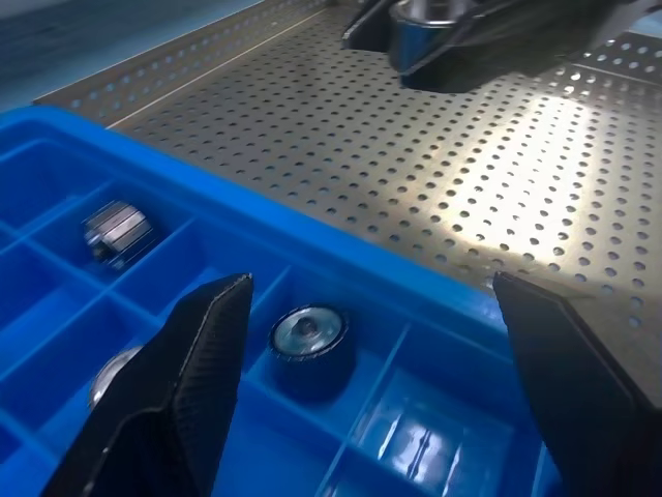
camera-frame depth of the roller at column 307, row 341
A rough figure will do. 6 in
